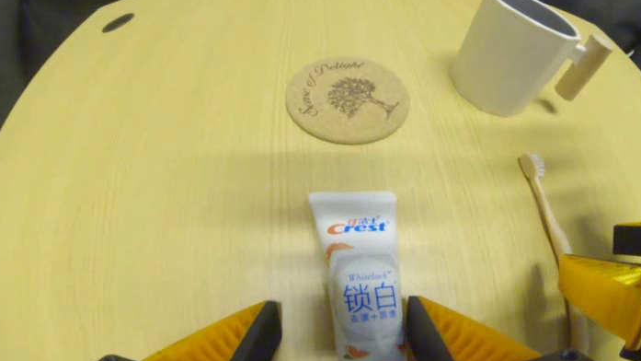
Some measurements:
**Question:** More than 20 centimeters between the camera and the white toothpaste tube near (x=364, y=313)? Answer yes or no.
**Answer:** No

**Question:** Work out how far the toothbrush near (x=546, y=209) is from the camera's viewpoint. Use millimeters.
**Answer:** 160 millimeters

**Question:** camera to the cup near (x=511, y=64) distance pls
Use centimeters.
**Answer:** 15.8 centimeters

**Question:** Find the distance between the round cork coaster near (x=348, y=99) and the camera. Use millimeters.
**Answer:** 199 millimeters

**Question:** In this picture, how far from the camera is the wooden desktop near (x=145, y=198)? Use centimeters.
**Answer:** 16.7 centimeters

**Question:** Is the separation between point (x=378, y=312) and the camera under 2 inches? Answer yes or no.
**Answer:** No

